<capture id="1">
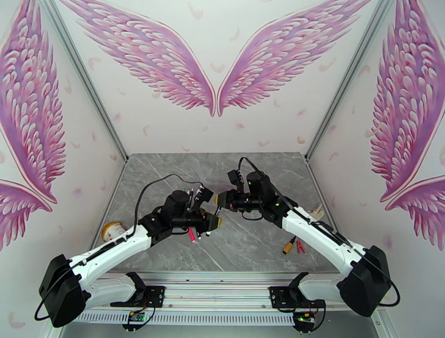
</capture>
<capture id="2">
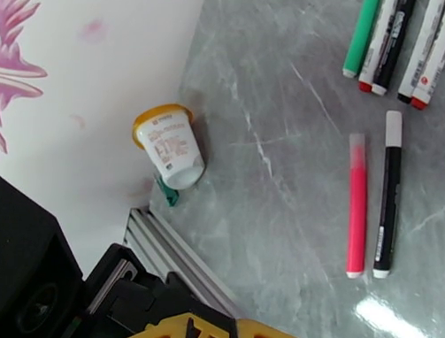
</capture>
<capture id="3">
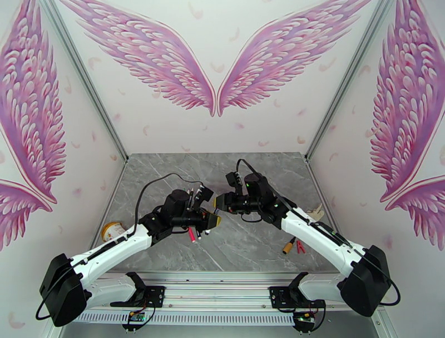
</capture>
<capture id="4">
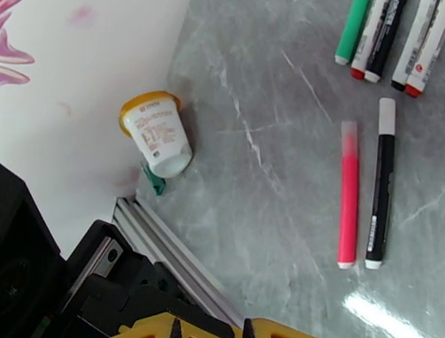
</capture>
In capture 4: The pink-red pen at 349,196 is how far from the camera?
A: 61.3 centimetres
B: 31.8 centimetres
B
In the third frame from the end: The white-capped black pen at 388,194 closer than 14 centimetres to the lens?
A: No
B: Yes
A
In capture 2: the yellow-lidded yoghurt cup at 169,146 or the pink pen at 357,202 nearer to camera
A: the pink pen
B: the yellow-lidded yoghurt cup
A
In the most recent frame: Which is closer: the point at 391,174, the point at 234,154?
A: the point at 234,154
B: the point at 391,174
B
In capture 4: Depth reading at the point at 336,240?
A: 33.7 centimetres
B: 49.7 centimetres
A
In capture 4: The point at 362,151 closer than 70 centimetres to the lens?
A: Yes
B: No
A
